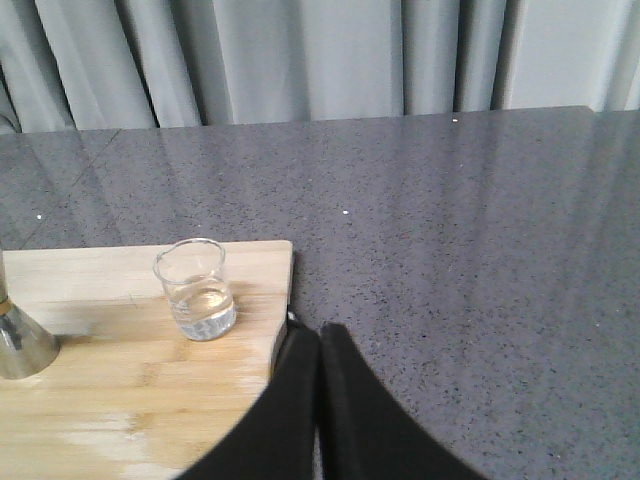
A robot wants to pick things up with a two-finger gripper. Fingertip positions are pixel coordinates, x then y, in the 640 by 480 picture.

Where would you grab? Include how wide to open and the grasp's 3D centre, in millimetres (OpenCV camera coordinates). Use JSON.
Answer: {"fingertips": [[147, 305], [245, 276]], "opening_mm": 70, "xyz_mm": [-91, 44, 353]}

